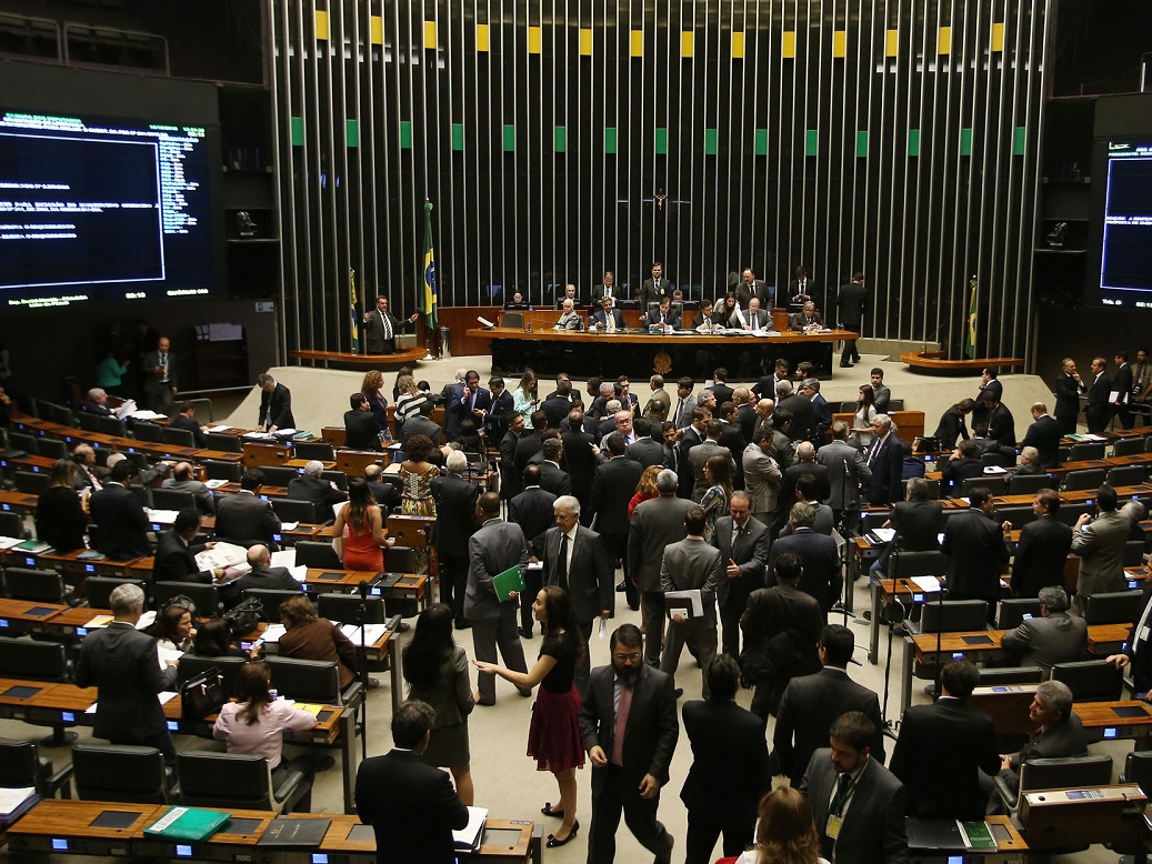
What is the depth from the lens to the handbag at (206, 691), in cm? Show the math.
Edges: (181, 717), (226, 692)
Actual size parallel to the image plane ≈ 24.0 cm
Size in pixels = sqrt((226 - 181)^2 + (717 - 692)^2) = 51 px
Focal length ≈ 1080 px
Depth = focal length * actual size / size in pixels = 1080 * 24.0 / 51 = 508.2 cm
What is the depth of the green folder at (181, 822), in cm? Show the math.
Edges: (143, 831), (230, 817)
Actual size parallel to the image plane ≈ 34.7 cm
Size in pixels = sqrt((230 - 143)^2 + (831 - 817)^2) = 88 px
Depth = focal length * actual size / size in pixels = 1080 * 34.7 / 88 = 425.9 cm
